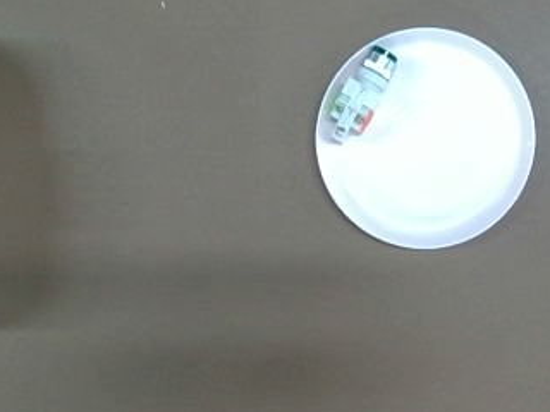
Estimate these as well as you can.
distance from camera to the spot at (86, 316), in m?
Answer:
0.633
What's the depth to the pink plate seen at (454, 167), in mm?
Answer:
564
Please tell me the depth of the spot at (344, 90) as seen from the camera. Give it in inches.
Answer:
21.5
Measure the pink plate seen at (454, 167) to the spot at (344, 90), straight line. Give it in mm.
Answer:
116
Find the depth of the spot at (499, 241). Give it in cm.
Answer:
56.4
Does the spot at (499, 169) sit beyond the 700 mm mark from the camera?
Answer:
No
